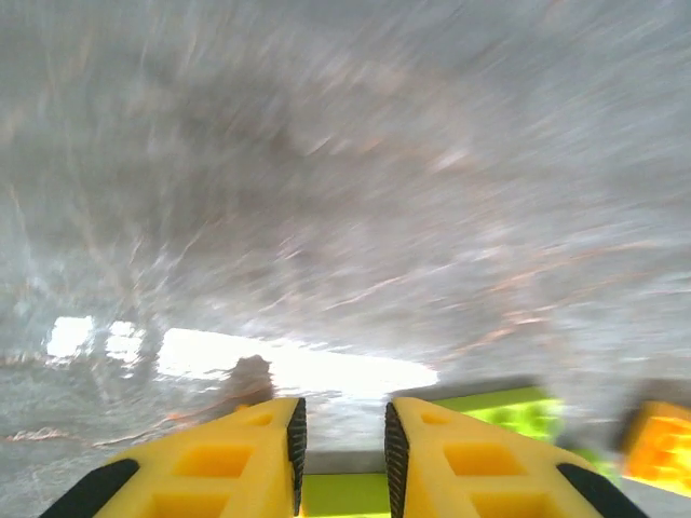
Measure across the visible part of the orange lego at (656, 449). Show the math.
Actual size ≈ 3.5 cm
Edges: (656, 401), (656, 487)
Size in pixels = 487 - 401 = 86 px
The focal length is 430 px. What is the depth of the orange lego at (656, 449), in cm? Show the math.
Distance = focal length · actual size / size in pixels = 430 · 3.5 / 86 = 17.5 cm
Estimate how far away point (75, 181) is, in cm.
11.3
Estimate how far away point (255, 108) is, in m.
0.12
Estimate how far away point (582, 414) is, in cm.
18.4
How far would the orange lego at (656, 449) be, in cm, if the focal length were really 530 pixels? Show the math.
Distance = focal length · actual size / size in pixels = 530 · 3.5 / 86 = 21.6 cm
